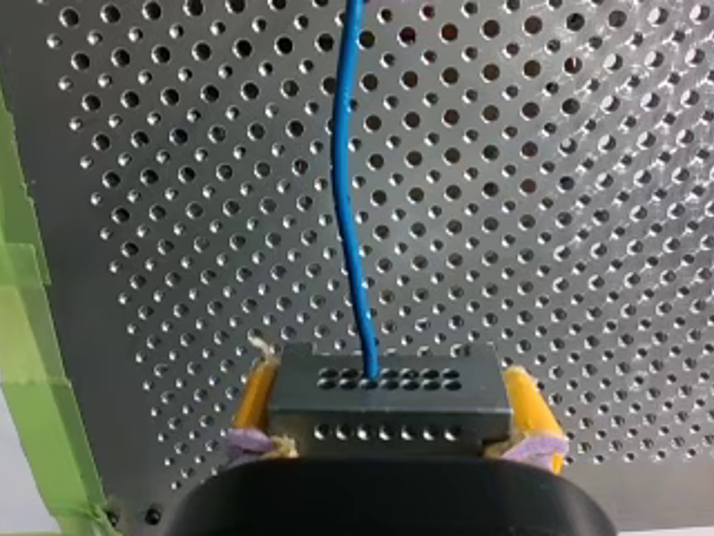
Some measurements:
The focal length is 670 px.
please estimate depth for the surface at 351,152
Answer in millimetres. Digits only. 355
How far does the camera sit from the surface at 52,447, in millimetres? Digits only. 444
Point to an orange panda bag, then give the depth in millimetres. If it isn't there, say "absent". absent
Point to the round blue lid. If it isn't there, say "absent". absent
